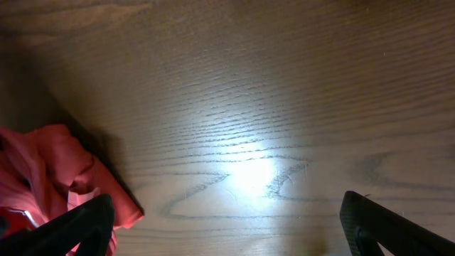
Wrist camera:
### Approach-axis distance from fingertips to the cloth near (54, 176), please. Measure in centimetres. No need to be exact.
roughly 12 cm

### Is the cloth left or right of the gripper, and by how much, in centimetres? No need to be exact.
18 cm left

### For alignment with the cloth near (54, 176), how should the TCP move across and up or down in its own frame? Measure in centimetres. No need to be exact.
18 cm left and 7 cm down

